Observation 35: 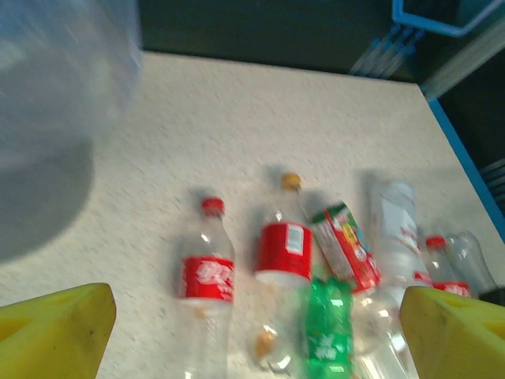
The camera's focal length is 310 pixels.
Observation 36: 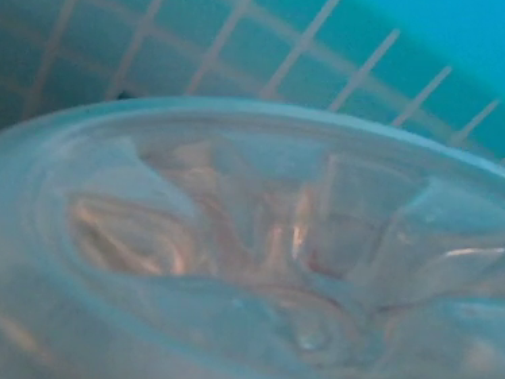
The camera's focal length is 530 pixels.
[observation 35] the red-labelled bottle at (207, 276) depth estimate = 32.8 centimetres
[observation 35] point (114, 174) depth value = 39.9 centimetres
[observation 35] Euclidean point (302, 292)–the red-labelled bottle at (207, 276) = 13.6 centimetres
